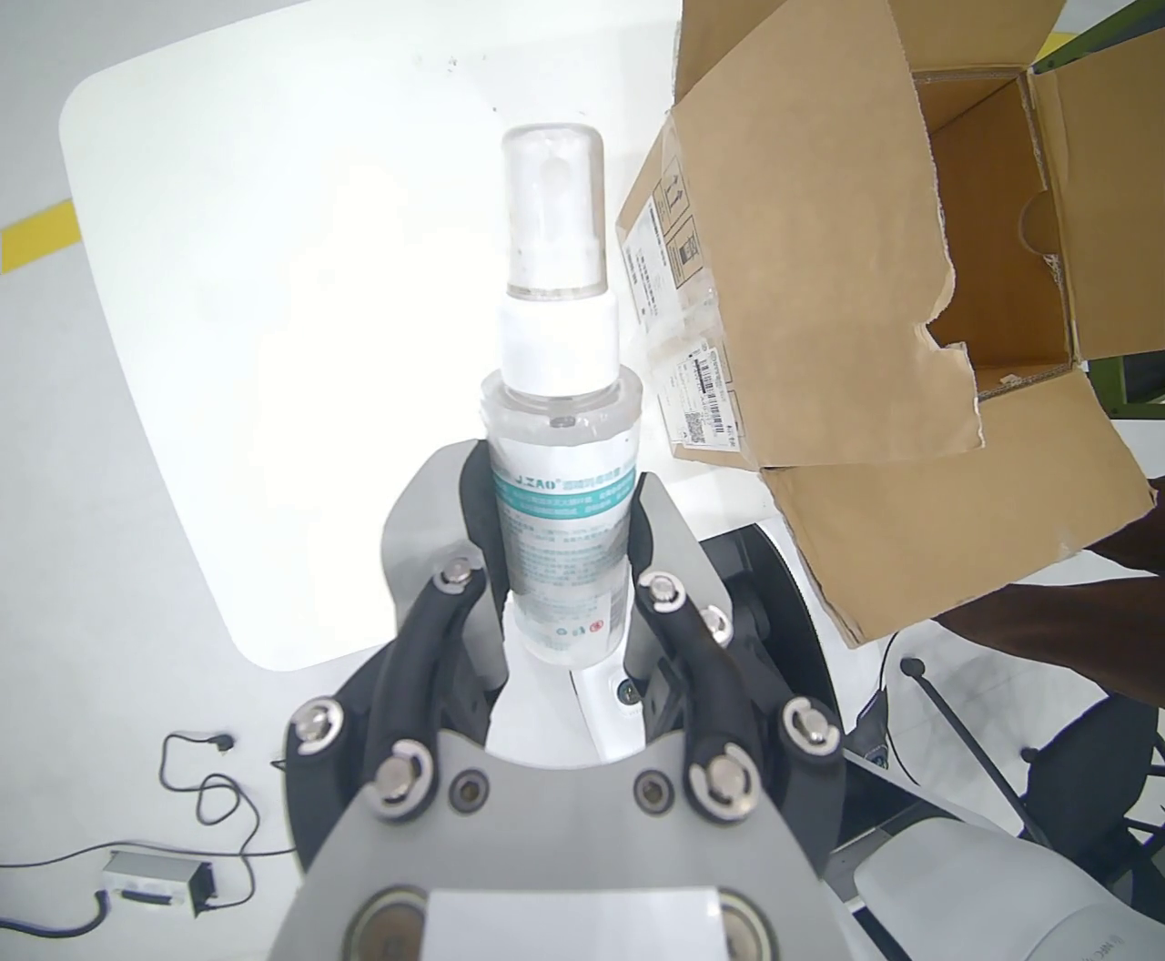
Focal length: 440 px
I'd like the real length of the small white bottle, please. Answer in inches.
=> Roughly 5.4 inches.
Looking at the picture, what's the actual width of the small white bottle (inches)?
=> Roughly 1.5 inches.
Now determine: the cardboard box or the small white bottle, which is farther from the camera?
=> The cardboard box.
